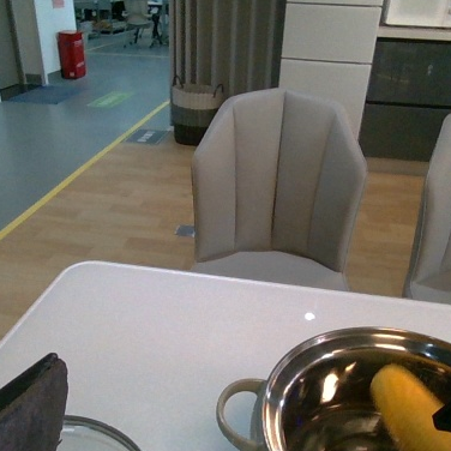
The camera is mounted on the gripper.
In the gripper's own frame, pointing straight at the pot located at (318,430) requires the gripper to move down.
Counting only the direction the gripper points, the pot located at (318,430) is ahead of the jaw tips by 235 millimetres.
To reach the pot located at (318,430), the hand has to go right.
